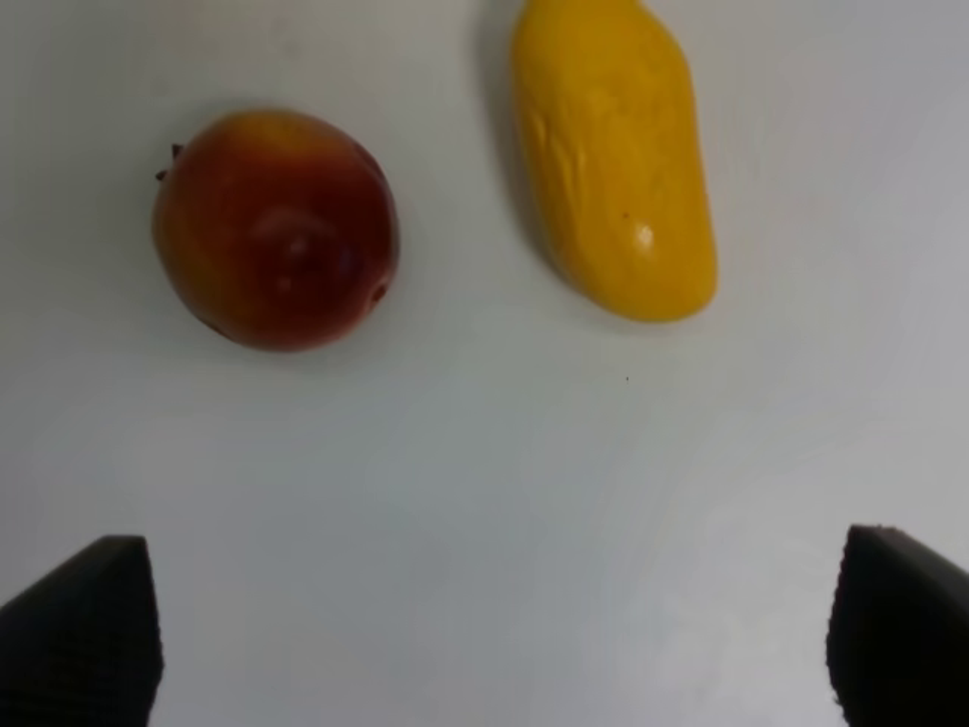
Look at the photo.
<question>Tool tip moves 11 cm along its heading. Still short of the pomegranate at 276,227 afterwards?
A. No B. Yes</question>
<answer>B</answer>
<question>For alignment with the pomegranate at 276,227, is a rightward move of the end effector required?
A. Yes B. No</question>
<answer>B</answer>
